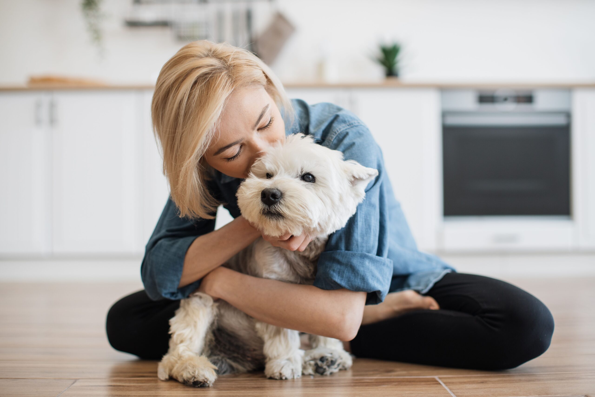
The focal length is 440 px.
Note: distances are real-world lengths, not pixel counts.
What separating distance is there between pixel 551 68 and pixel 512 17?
514 mm

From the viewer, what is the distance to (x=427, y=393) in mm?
1015

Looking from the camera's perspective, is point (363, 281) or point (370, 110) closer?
point (363, 281)

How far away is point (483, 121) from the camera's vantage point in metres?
2.97

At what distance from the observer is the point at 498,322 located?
117cm

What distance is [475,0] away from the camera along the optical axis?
3539mm

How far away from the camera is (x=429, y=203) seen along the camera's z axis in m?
2.91

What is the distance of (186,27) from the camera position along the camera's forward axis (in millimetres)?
3467

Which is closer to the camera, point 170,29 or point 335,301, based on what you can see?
point 335,301

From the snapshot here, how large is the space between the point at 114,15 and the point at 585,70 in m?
3.77

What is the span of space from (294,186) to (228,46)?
0.45m

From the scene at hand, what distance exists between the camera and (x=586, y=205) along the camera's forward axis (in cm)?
295

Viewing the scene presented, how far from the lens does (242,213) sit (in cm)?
102

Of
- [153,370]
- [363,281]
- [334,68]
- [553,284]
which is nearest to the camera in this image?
[363,281]

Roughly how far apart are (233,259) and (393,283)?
51cm

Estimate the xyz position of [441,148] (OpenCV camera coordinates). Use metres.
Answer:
(0.96, -0.33, 2.96)

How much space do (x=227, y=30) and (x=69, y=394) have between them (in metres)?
3.02

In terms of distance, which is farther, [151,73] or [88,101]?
[151,73]

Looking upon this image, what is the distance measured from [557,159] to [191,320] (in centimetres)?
282

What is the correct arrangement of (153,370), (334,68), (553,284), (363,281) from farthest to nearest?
1. (334,68)
2. (553,284)
3. (153,370)
4. (363,281)

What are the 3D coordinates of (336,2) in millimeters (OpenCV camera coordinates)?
(315, -1564, 3535)

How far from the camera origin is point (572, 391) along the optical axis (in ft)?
3.38

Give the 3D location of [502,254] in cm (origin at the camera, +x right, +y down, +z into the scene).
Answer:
(138, 38, 299)
